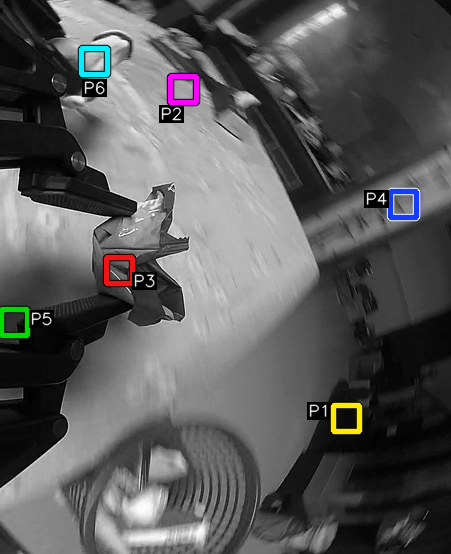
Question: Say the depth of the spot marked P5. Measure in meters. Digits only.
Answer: 0.143

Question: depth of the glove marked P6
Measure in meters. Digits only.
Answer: 0.134

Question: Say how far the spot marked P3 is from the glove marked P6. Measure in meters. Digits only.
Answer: 0.172

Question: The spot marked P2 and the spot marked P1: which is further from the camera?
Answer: spot marked P1

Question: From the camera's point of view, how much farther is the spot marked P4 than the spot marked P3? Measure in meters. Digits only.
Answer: 0.889

